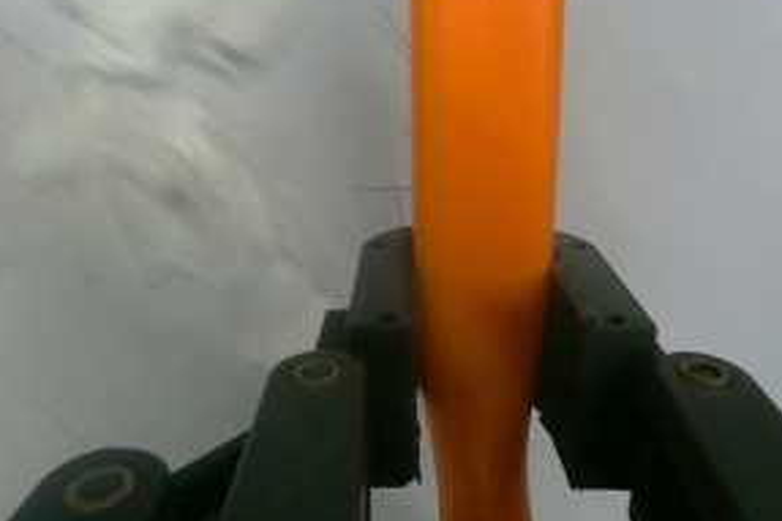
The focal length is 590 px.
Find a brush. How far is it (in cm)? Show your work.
Pixel: (489, 124)
Endpoints: (412, 245), (551, 245)
Span in pixels = 551 - 412 = 139 px
Actual span ≈ 2.1 cm
Depth = focal length * actual span / span in pixels = 590 * 2.1 / 139 = 8.9 cm
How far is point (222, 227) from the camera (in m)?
0.197
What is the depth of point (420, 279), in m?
0.091
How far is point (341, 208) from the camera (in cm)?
19.9
